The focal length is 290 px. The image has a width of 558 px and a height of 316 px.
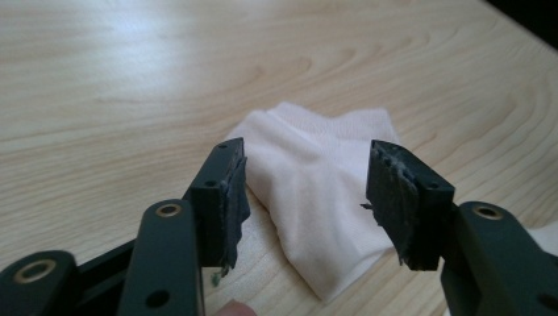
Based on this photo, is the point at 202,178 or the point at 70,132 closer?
the point at 202,178

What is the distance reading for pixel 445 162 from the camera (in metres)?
0.187

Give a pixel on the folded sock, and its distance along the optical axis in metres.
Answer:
[316,142], 0.159 metres

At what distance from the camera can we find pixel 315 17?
25.1 cm

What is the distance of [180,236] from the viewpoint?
0.199 feet

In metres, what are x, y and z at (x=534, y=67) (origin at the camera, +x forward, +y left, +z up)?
(0.329, -0.296, 0.105)

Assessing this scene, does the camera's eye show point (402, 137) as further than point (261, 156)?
Yes

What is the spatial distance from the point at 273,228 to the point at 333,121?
83mm

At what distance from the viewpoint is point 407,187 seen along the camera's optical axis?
0.250ft

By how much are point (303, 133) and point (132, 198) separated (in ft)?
0.300

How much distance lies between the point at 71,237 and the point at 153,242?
69 mm

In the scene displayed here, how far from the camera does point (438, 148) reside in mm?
195

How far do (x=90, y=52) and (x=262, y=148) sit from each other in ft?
0.368

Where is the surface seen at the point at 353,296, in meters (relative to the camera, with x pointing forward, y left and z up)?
(0.121, -0.031, -0.059)

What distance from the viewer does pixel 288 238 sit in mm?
125

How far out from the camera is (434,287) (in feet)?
0.438

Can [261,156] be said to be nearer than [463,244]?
No

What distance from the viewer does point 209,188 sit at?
7.2cm
